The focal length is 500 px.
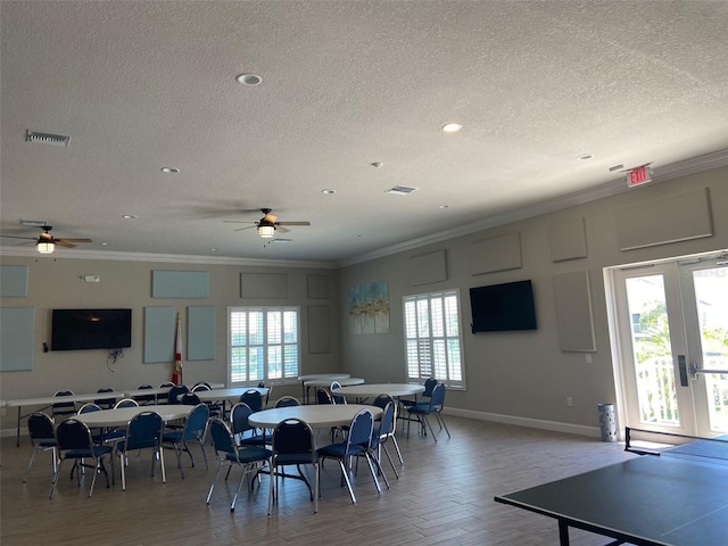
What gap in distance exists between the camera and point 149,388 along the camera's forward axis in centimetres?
953

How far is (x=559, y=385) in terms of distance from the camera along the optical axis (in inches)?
297

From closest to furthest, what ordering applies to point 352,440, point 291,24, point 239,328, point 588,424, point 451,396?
1. point 291,24
2. point 352,440
3. point 588,424
4. point 451,396
5. point 239,328

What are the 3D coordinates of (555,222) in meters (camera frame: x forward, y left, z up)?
(7.65, -2.92, 0.77)

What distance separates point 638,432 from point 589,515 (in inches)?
209

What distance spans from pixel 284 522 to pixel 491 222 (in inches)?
239

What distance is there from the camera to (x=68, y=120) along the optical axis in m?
4.24

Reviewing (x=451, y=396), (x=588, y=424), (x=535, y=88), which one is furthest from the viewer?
(x=451, y=396)

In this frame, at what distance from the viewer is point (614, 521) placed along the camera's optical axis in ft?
7.10

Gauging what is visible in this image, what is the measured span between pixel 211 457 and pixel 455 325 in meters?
4.87

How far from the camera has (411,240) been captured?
34.1ft

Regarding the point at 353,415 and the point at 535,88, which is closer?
the point at 535,88

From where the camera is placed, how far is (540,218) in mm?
7898

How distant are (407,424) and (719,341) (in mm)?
4641

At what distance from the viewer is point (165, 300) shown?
10906 millimetres

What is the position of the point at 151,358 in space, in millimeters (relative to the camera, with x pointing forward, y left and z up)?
(10555, 4461, -1806)

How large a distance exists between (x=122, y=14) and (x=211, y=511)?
4.04 meters

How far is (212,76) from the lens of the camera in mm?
3643

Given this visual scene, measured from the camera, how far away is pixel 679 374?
249 inches

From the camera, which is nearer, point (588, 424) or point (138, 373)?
point (588, 424)

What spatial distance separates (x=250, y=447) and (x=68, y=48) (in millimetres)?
3858

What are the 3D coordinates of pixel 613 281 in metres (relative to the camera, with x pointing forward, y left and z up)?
(7.09, -3.52, -0.12)
